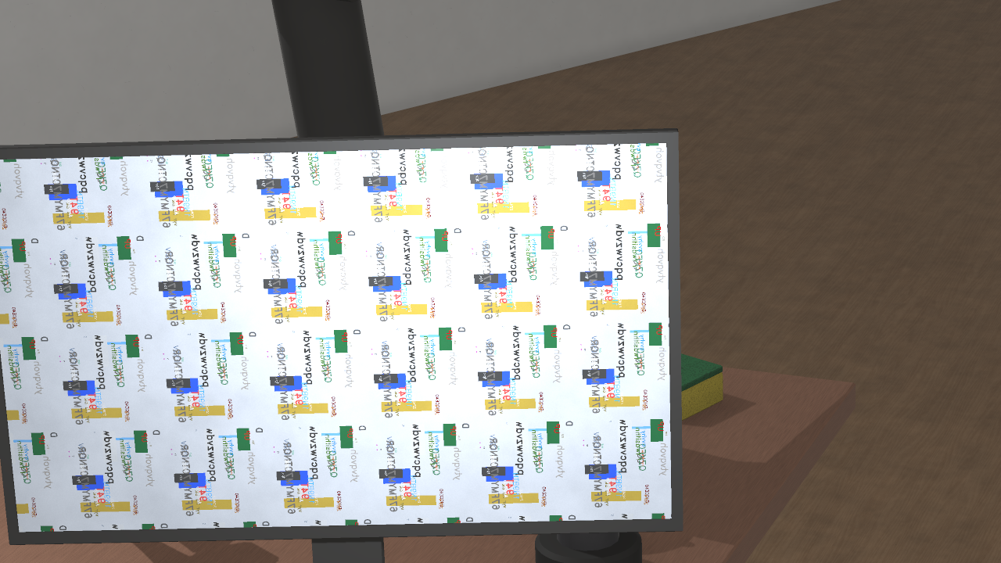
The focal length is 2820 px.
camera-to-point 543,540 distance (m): 2.45
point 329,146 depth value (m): 2.11
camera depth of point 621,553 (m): 2.42
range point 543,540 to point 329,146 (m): 0.50
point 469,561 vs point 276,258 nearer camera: point 276,258
